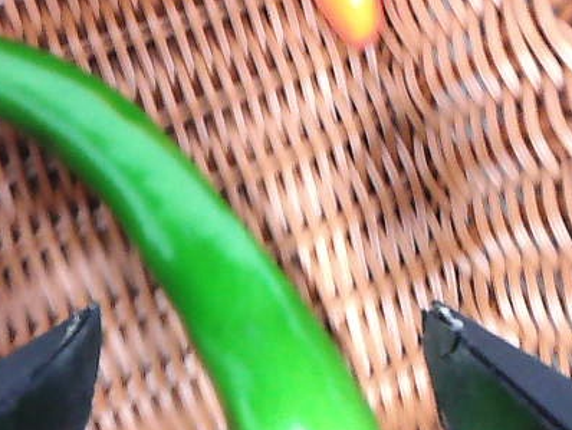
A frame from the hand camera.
Say how far the spot at pixel [252, 25] is from the pepper at pixel [183, 227]. Answer in a sentence.
The real-world distance between the spot at pixel [252, 25] and the pepper at pixel [183, 227] is approximately 2.6 inches.
What's the depth of the spot at pixel [117, 250] in this frame? Answer in a sentence.
The range from the camera to the spot at pixel [117, 250] is 6.8 inches.
Distance, the spot at pixel [375, 266] to the spot at pixel [322, 36]? Answer in a sentence.
The real-world distance between the spot at pixel [375, 266] and the spot at pixel [322, 36] is approximately 2.6 inches.
Tell me how far into the scene the pepper at pixel [183, 227] sits, measured from the camera. Answer in a sentence.
The pepper at pixel [183, 227] lies at roughly 5.8 inches from the camera.
Does the spot at pixel [393, 262] lie farther from the camera than the spot at pixel [203, 193]?
Yep
What is the distance between the camera and the spot at pixel [9, 203]? Answer in a sentence.
Seen from the camera, the spot at pixel [9, 203] lies at a depth of 6.7 inches.
In this image, is the spot at pixel [322, 36] over 9.2 inches away from the camera?
Nope
